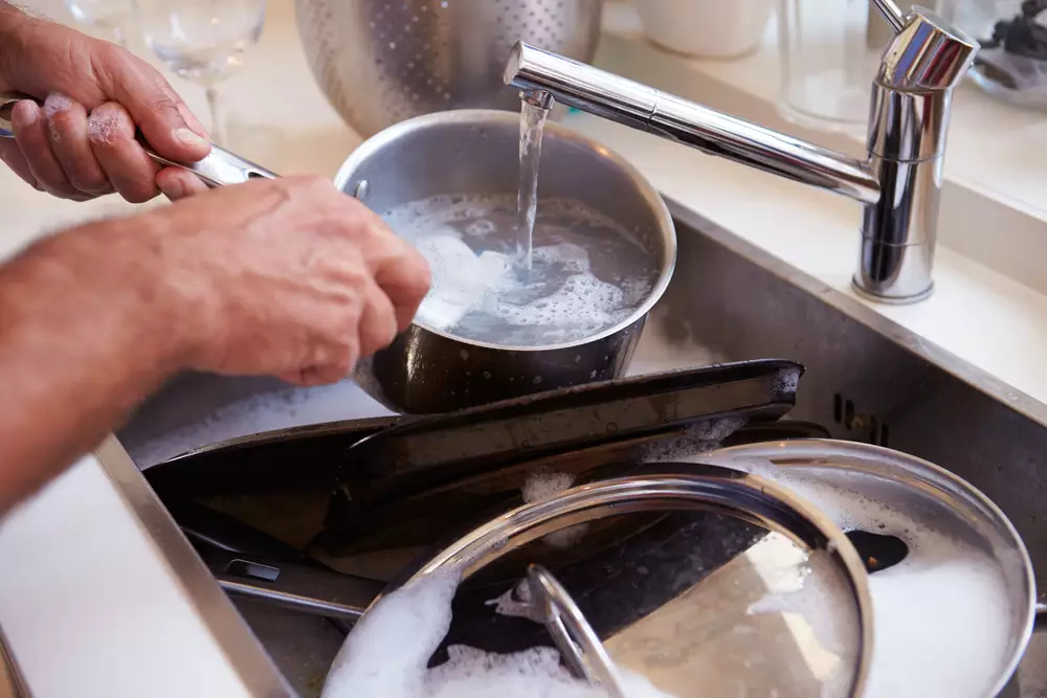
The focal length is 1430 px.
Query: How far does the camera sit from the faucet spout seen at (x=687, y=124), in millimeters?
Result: Depth: 711 mm.
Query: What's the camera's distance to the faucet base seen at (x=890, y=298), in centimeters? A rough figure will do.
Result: Around 80 cm.
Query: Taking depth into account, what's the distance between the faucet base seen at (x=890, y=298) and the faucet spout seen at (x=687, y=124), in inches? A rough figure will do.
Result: They're about 7 in apart.
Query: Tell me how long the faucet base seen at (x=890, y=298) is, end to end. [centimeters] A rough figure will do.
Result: Maybe 5 cm.
